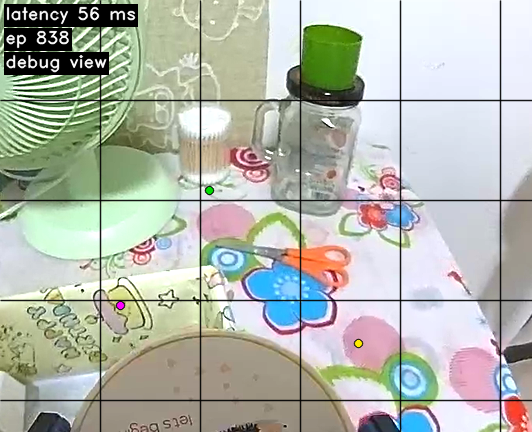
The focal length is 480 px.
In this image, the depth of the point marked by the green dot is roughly 51.3 cm.
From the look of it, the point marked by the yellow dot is 37.5 cm from the camera.
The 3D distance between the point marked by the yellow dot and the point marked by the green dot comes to 23.4 cm.
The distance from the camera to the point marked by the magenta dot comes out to 28.8 cm.
